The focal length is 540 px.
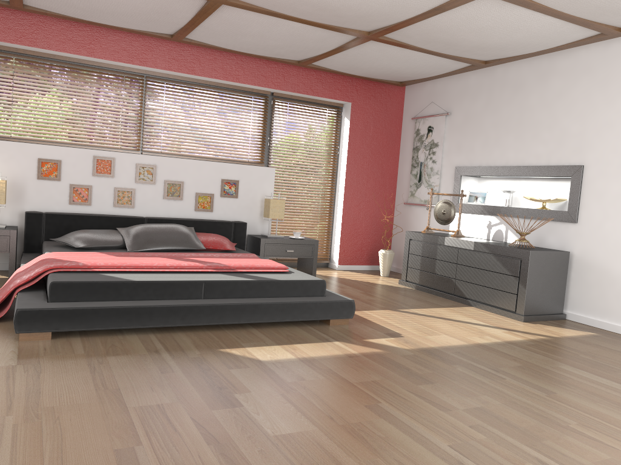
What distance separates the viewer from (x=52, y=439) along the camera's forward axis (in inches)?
74.8

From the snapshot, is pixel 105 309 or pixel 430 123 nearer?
pixel 105 309

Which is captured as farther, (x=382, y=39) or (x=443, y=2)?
(x=382, y=39)

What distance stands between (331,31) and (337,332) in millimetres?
2667

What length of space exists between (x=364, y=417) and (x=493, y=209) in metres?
3.82

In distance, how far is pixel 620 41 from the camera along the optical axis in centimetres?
446

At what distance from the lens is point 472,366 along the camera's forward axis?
3166mm

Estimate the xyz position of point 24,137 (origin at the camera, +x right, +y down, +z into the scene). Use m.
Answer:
(-2.79, -0.93, 5.25)

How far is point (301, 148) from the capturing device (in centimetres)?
668

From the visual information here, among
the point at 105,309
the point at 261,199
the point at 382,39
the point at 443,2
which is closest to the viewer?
the point at 105,309

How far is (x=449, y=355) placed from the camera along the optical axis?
3345 mm

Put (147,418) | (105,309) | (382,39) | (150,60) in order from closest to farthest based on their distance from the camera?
(147,418), (105,309), (382,39), (150,60)

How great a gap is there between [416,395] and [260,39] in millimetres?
3616

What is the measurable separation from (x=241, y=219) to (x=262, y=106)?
1407 millimetres

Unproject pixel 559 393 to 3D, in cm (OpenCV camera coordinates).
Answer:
(130, 84, 281)

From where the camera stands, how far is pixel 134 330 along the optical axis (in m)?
3.36

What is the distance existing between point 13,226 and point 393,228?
441 centimetres

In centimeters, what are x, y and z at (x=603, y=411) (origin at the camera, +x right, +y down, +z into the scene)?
(142, 86, 260)

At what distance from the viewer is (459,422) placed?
232 cm

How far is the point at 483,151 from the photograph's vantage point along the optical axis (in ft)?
18.9

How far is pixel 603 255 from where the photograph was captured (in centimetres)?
452

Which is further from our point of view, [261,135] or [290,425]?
[261,135]

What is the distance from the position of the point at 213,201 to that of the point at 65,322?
9.78 ft
